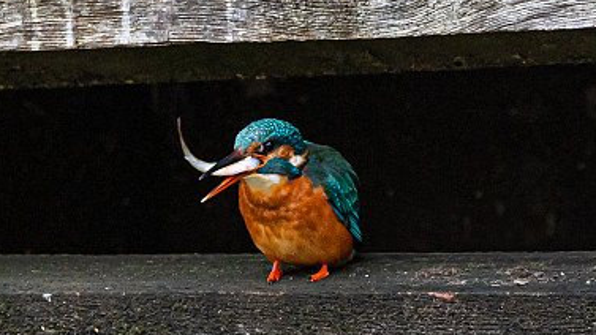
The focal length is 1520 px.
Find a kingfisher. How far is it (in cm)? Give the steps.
Location: (290, 195)
Edges: (176, 122), (351, 256)
Apparent size = √((351 − 176)² + (256 − 122)²) = 220 px
True size ≈ 13.0 cm
Depth = focal length × true size / apparent size = 1520 × 13.0 / 220 = 89.8 cm
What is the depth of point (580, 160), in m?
1.198
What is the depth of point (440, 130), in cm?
122.0
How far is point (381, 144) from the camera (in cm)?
123.3
